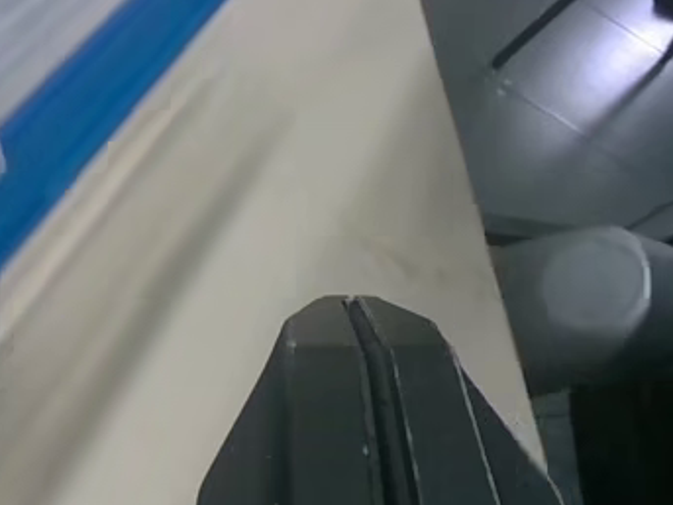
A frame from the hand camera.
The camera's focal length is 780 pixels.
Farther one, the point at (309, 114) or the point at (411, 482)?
point at (309, 114)
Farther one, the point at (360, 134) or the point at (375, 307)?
point at (360, 134)
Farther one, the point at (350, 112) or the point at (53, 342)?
point at (350, 112)
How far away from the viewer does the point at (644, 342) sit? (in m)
0.467
